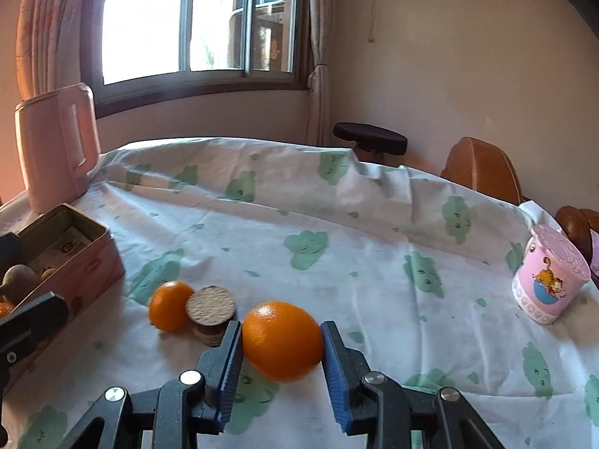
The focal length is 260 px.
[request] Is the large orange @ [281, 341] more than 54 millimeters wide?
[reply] no
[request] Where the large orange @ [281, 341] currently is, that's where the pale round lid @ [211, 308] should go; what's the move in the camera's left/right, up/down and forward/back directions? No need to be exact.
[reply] 45 millimeters to the right, 1 millimeter down and 62 millimeters back
